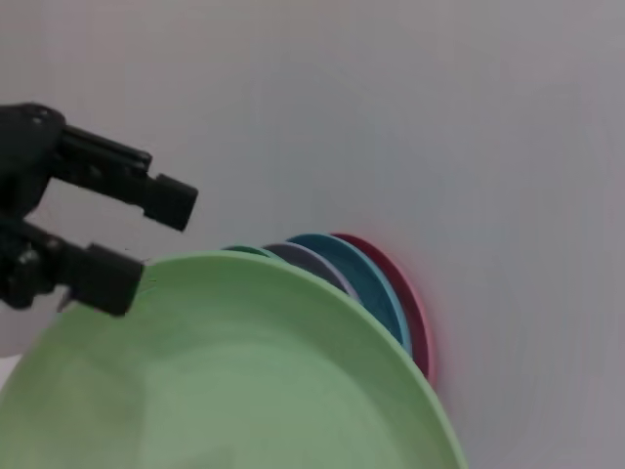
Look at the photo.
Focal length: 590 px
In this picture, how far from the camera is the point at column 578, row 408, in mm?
392 mm
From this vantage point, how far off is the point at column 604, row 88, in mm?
362 mm
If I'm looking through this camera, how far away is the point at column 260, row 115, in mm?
546 mm
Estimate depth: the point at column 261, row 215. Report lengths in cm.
56.0 cm
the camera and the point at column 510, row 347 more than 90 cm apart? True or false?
false
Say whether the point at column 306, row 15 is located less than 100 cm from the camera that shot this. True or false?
true
